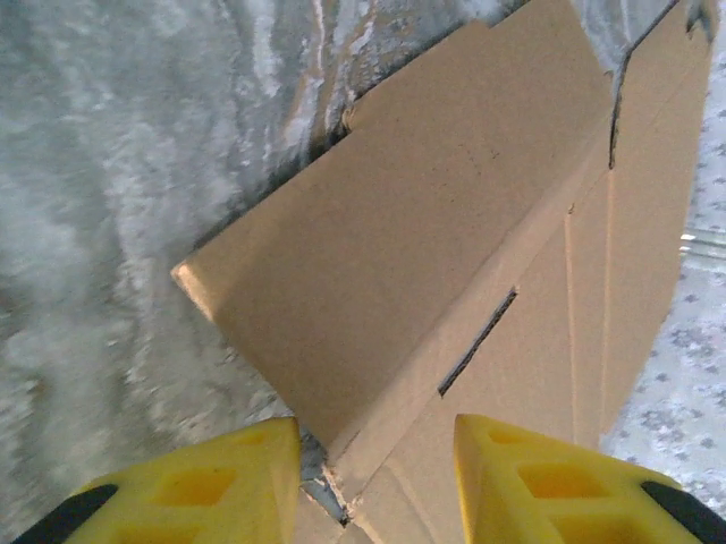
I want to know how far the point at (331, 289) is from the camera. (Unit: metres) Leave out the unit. 0.095
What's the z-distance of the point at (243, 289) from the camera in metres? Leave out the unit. 0.083
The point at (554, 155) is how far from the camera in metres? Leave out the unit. 0.153
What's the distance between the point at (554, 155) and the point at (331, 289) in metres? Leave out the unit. 0.102
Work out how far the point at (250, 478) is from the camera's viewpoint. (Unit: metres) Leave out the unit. 0.065
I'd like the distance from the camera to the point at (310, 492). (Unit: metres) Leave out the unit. 0.121
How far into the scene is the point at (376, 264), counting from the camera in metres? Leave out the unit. 0.103
